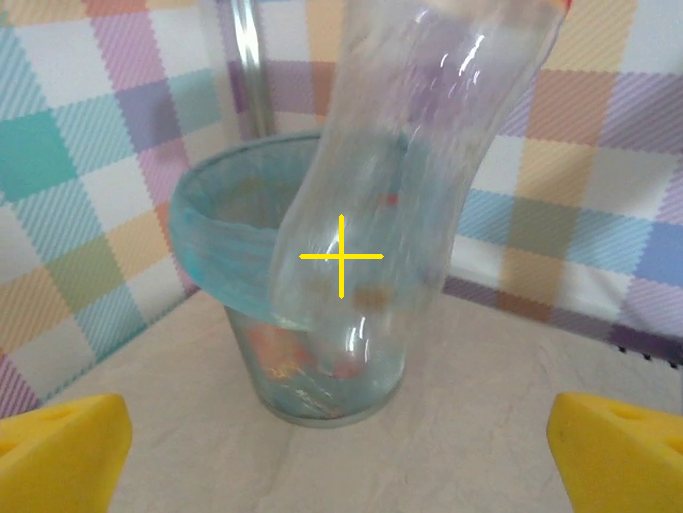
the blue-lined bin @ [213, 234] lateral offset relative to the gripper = 9.8 centimetres to the left
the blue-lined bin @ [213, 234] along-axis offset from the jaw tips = 24.5 centimetres
